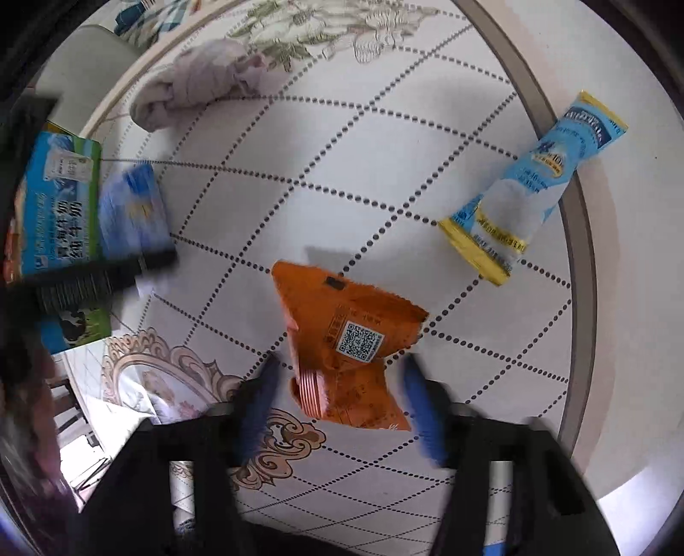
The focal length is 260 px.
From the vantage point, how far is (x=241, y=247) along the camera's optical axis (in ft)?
0.516

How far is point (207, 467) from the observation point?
52mm

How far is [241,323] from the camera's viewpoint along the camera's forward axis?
0.548ft

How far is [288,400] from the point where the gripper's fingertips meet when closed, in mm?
67

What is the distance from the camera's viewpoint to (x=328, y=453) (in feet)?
0.563

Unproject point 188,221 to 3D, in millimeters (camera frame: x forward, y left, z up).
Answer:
(165, 110, 50)

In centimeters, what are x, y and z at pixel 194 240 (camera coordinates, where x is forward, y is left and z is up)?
(16.6, 10.3, 3.6)

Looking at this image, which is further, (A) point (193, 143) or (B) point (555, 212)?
(A) point (193, 143)

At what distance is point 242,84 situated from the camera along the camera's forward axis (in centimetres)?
12.5

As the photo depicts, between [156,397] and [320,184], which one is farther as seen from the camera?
[156,397]

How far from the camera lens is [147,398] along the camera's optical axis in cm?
22.2

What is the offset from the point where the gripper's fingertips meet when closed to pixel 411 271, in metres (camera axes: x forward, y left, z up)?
(0.007, -0.037, 0.047)

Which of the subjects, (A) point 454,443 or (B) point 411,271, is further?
(B) point 411,271

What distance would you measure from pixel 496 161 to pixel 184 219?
0.208 meters

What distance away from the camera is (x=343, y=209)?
13.9 centimetres

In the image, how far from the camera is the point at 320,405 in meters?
0.127

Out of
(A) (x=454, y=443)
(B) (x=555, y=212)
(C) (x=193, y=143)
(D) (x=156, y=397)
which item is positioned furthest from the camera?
(D) (x=156, y=397)

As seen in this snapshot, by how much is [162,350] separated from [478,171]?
273mm

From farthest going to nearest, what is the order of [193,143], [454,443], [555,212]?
[193,143], [555,212], [454,443]

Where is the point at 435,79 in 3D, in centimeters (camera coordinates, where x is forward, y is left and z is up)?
(11.1, -5.7, 12.4)

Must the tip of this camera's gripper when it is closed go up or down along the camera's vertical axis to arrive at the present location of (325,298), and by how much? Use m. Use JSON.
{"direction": "up", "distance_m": 0.033}

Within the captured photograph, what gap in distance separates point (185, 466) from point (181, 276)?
24.5cm

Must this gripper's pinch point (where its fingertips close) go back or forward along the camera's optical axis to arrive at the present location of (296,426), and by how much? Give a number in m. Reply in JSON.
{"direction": "forward", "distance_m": 0.043}

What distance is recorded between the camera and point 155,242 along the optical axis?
15.6 cm

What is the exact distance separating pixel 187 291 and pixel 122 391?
22.6 centimetres

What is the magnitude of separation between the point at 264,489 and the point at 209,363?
5.82 inches

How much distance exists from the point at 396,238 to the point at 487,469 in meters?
0.114
